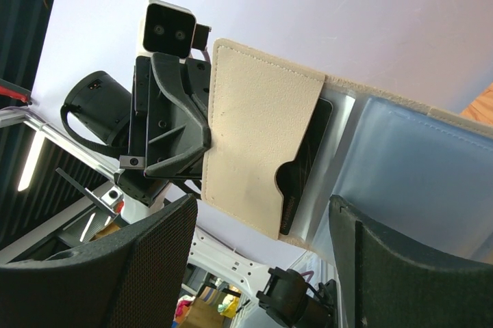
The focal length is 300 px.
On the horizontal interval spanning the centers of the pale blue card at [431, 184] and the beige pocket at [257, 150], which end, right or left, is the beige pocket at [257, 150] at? Left.
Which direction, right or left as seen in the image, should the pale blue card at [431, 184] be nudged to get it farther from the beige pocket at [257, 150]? Right.
